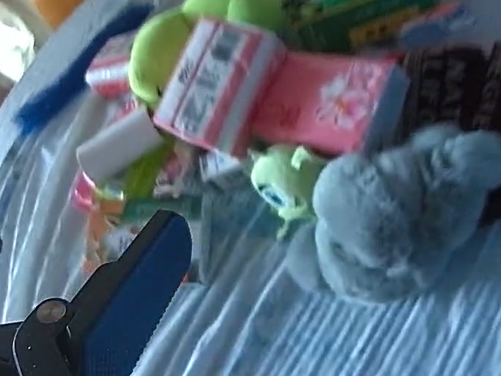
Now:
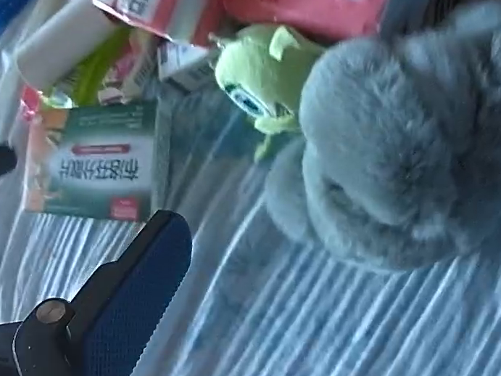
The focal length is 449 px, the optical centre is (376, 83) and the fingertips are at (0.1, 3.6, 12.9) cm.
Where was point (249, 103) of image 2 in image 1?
[275, 198]
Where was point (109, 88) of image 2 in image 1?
[162, 186]
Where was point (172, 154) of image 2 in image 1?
[212, 236]
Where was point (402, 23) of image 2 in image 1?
[377, 143]
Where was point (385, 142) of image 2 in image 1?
[368, 214]
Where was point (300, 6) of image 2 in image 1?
[310, 132]
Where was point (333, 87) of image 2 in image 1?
[335, 184]
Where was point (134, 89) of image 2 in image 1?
[182, 187]
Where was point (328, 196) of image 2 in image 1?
[332, 252]
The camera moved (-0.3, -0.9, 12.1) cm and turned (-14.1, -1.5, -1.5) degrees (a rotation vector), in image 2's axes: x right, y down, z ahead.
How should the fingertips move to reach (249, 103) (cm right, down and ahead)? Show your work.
Match in image 1: (275, 198)
Lens distortion: too large to triangulate
Estimated depth ≈ 25.0 cm
Right of the camera ≈ -7.3 cm
Down from the camera ≈ 1.1 cm
From the fingertips = (right, down, depth) - fingertips = (-7.3, 1.1, 25.0) - (0.1, 3.6, 12.9) = (-7.4, -2.5, 12.1) cm
Would closing now pinch that exact spot? no
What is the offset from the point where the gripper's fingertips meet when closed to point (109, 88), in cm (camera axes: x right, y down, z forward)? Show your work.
Match in image 1: (162, 186)
Lens distortion: too large to triangulate
Estimated depth ≈ 28.5 cm
Right of the camera ≈ -19.4 cm
Down from the camera ≈ 0.4 cm
From the fingertips = (right, down, depth) - fingertips = (-19.4, 0.4, 28.5) - (0.1, 3.6, 12.9) = (-19.5, -3.2, 15.6) cm
Would closing now pinch that exact spot? no
